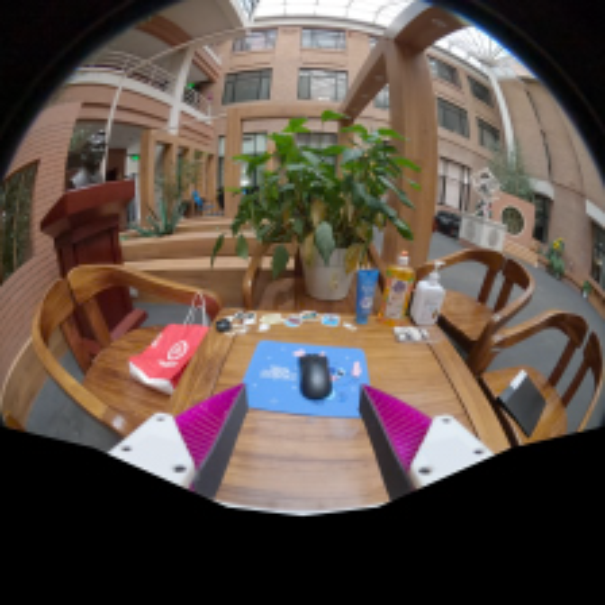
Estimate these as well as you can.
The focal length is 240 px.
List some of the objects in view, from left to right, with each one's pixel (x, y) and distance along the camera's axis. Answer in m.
1. red paper bag: [163, 363], 0.641 m
2. blue mouse pad: [271, 376], 0.467 m
3. wooden chair: [287, 293], 1.213 m
4. black computer mouse: [314, 371], 0.434 m
5. blue tube: [365, 279], 0.614 m
6. yellow liquid bottle: [401, 279], 0.594 m
7. white pump bottle: [428, 298], 0.619 m
8. wooden chair: [468, 322], 0.986 m

